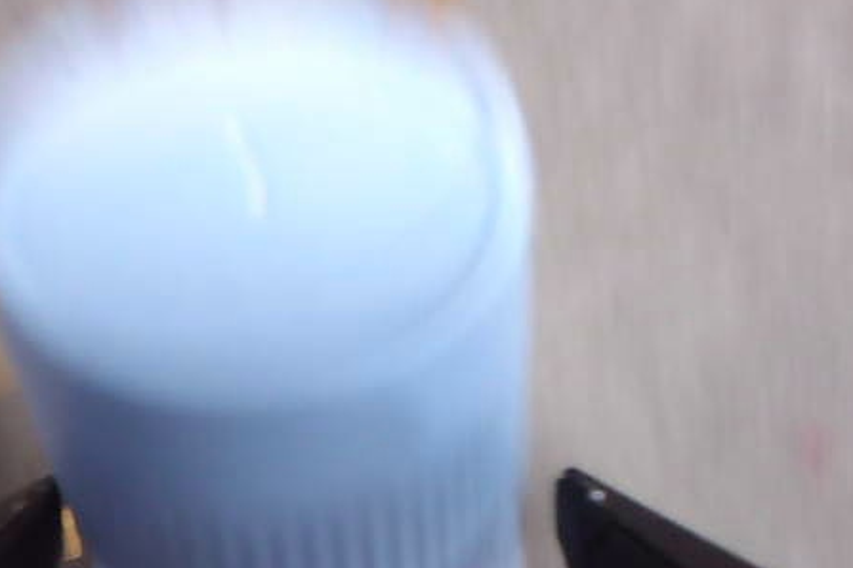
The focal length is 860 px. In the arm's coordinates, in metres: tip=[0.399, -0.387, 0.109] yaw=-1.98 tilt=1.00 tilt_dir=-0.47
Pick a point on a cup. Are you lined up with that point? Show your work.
Cup: at (260, 344)
Where the gripper would land if lowered vertically: (311, 502)
Error right in the picture ≈ -0.010 m
Error up in the picture ≈ -0.005 m, after correcting for the viewing angle (in raw pixels, the point is above the landing spot)
Picture right, in the arm's axes = (cos(yaw), sin(yaw)) = (cos(-1.98), sin(-1.98)) = (-0.398, -0.917)
Picture up, in the arm's axes = (-sin(yaw), cos(yaw)) = (0.917, -0.398)
Move = error right × picture right + error up × picture up = -0.010 × (-0.398, -0.917) + (-0.005) × (0.917, -0.398) = (-0.001, 0.011) m
Goal = tip + move = (0.399, -0.387) + (-0.001, 0.011) = (0.398, -0.376) m
Distance to move = √((-0.001)² + 0.011²) = 0.011 m
Lined up (within 0.02 m)? 0.011 < 0.02, so yes
